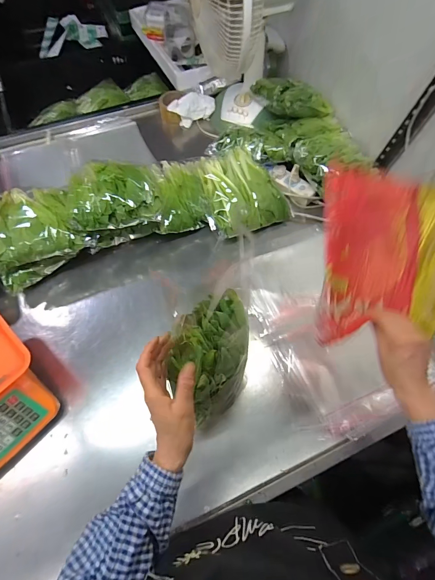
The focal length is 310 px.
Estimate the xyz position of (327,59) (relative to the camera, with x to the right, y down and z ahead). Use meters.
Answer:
(0.297, -0.624, 0.836)

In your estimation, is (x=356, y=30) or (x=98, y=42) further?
(x=98, y=42)

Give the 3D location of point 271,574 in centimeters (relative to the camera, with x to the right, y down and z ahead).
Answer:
(4.6, 24.1, 26.1)

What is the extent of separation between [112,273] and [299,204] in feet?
1.601

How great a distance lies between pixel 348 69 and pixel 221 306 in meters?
0.747

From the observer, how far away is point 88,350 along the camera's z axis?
0.624m

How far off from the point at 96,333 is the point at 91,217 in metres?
0.234

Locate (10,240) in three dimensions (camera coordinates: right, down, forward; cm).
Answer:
(-40.1, -9.5, 59.7)

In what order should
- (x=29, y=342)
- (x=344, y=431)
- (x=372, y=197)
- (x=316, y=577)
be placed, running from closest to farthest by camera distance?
(x=316, y=577)
(x=372, y=197)
(x=344, y=431)
(x=29, y=342)

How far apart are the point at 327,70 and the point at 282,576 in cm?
106.0

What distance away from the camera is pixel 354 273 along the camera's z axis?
49.4cm

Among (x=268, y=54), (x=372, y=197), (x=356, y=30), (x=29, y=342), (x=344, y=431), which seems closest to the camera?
(x=372, y=197)

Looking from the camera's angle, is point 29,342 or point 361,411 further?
point 29,342

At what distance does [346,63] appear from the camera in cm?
79.2

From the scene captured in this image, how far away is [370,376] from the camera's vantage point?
575 millimetres

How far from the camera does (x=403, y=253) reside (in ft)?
1.576

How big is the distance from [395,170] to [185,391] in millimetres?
711

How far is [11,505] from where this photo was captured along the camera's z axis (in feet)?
1.636

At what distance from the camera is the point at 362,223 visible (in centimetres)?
48.1

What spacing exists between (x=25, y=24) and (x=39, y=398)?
180.8 centimetres

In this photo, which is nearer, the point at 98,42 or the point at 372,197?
the point at 372,197

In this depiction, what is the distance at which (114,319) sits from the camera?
2.145 feet

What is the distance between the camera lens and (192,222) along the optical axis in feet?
2.321
